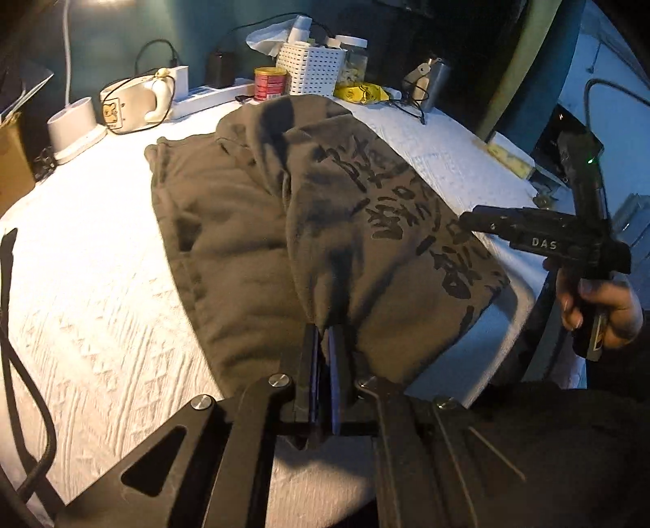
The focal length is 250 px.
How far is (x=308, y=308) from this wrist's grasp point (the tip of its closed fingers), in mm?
17

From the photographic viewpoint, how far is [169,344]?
0.13 meters

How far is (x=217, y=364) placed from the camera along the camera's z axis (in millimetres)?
116

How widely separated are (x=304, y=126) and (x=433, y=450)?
0.28 metres

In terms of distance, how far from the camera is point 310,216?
163 millimetres

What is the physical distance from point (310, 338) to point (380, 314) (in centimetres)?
5.9

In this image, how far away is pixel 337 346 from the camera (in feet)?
0.34

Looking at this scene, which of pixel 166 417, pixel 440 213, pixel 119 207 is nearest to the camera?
pixel 166 417

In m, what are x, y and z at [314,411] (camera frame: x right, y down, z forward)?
(-0.003, 0.043, 0.067)

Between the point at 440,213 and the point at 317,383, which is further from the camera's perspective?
the point at 440,213

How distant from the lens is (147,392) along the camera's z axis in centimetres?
10.6

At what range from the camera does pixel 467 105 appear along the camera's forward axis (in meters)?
0.70

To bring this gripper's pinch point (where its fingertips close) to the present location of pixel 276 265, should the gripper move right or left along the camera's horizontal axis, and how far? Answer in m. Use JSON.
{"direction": "left", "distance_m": 0.029}

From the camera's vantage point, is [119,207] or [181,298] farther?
[119,207]

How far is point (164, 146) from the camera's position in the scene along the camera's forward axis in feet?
0.68

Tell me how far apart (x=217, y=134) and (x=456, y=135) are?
0.51 m

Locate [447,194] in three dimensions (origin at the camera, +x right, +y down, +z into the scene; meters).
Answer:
(0.162, -0.098, 0.289)

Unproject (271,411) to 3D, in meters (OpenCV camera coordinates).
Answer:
(-0.015, 0.043, 0.065)

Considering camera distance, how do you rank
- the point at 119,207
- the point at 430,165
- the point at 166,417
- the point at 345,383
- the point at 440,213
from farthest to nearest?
the point at 430,165 > the point at 440,213 > the point at 119,207 > the point at 166,417 > the point at 345,383

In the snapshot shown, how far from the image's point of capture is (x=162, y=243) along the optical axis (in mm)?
165

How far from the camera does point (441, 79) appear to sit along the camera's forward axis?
0.43m

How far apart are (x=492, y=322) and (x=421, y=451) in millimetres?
193

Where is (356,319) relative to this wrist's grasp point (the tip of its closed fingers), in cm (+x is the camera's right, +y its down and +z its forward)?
(1.9, -0.6, 1.2)

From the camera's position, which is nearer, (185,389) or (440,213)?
(185,389)

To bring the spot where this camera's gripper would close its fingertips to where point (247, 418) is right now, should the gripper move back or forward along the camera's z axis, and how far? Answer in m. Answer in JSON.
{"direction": "back", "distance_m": 0.071}

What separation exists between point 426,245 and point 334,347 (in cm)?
13.8

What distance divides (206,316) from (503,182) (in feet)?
1.74
